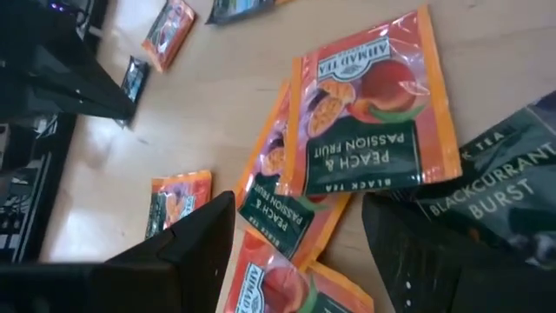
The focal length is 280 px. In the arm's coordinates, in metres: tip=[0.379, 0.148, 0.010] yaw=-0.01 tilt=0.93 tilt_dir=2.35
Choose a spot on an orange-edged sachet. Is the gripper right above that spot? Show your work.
Orange-edged sachet: pixel (371, 138)
Spot straight below the gripper: (327, 204)
Error right in the picture ≈ 0.026 m
Error up in the picture ≈ 0.022 m
Picture right, in the arm's axes = (cos(yaw), sin(yaw)) = (cos(-0.01), sin(-0.01)) = (1.000, -0.010)
Picture up, in the arm's axes = (-sin(yaw), cos(yaw)) = (0.010, 1.000)
Move = error right × picture right + error up × picture up = 0.026 × (1.000, -0.010) + 0.022 × (0.010, 1.000) = (0.026, 0.022) m
New position = tip + move = (0.379, 0.148) + (0.026, 0.022) = (0.405, 0.170) m
Distance to move = √(0.026² + 0.022²) = 0.034 m
Lined up (within 0.02 m)? 0.034 ≥ 0.02, so no
